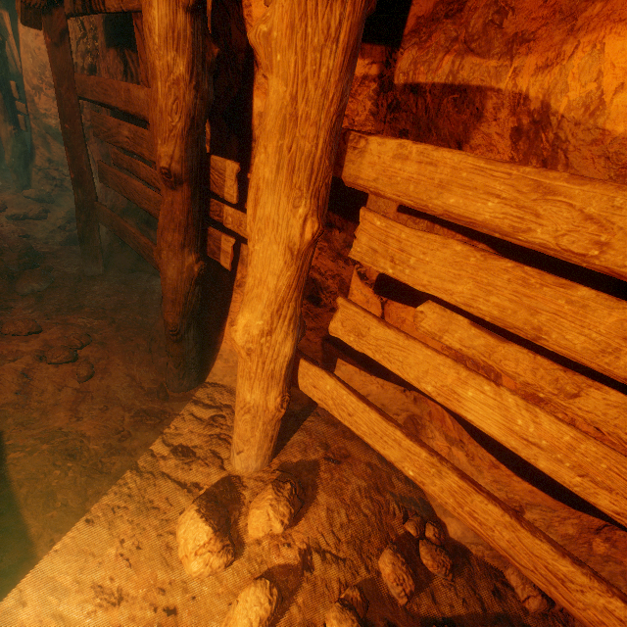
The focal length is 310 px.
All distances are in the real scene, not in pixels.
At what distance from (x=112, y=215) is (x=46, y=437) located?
8.26 feet

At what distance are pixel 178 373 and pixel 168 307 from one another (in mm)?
689

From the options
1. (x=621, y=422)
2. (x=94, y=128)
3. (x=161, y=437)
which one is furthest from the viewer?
(x=94, y=128)

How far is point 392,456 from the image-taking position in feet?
5.80

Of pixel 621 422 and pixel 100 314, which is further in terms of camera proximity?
pixel 100 314

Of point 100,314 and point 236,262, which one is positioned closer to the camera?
point 236,262

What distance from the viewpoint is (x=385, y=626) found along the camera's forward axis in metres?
1.83

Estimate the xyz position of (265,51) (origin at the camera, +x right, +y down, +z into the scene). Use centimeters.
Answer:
(-18, -100, 120)

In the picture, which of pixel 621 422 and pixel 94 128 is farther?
pixel 94 128

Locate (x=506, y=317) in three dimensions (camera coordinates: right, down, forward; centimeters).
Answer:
(75, 2, 122)

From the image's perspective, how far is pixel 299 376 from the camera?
215cm

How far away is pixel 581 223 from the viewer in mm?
993

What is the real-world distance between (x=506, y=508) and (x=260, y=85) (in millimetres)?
2815

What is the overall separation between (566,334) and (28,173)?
8.68 meters

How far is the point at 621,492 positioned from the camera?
1.11m

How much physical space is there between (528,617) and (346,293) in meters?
2.45

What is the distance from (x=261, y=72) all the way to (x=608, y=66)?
1851 mm

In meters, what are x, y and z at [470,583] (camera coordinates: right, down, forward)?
(1.06, 1.82, 2.12)

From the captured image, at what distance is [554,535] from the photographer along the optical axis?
1.98 m

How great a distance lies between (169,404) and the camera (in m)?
2.90

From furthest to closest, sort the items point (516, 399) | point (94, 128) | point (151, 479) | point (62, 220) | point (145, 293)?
point (62, 220) → point (145, 293) → point (94, 128) → point (151, 479) → point (516, 399)

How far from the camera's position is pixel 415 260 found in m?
1.40

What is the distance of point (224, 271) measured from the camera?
2.89 meters
